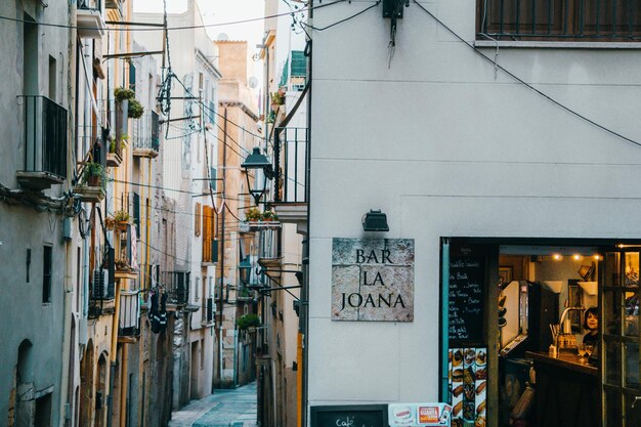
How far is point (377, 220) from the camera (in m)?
10.512
